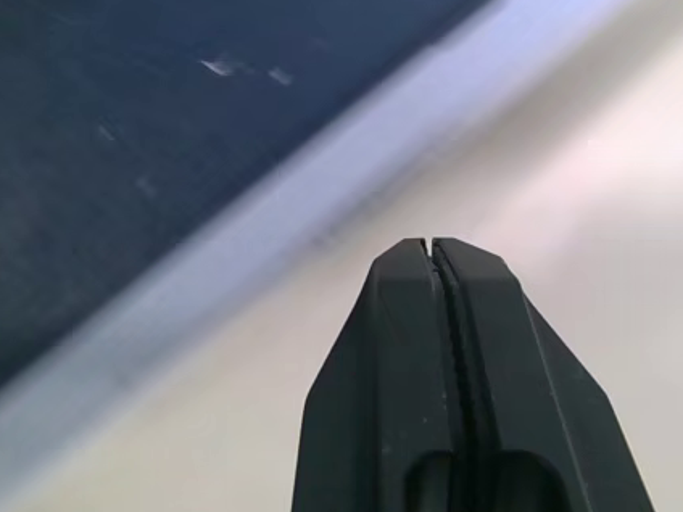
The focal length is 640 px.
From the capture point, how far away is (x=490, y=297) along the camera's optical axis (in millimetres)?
75

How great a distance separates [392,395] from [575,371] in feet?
0.069

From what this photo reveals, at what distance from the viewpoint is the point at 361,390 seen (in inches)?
2.61

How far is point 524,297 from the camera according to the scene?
74mm

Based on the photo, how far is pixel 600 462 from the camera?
61mm

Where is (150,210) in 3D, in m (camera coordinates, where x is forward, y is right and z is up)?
(0.092, -0.027, 0.007)

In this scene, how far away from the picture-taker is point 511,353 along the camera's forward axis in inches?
2.70

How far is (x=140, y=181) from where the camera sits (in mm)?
93

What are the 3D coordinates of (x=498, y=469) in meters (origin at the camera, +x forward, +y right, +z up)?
(0.061, 0.015, -0.020)

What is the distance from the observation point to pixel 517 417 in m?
0.063

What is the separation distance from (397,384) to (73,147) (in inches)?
2.32

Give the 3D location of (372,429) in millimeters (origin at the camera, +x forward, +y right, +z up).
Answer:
(63, 3, -17)

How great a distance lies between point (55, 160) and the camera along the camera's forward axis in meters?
0.092

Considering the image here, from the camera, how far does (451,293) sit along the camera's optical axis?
7.8 cm

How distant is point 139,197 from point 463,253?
0.047 m
